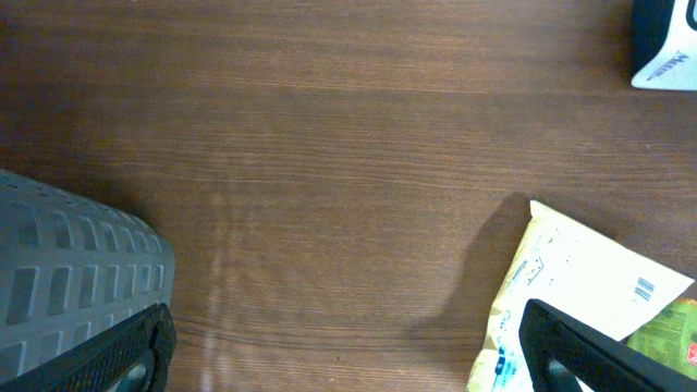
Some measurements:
What movement along the gripper's own three axes takes its tips to the green packet?
(A) 258 millimeters to the left, then 159 millimeters down, then 136 millimeters forward
(B) 258 millimeters to the right, then 159 millimeters up, then 136 millimeters forward
(C) 258 millimeters to the left, then 159 millimeters up, then 136 millimeters forward
(D) 258 millimeters to the right, then 159 millimeters down, then 136 millimeters forward
D
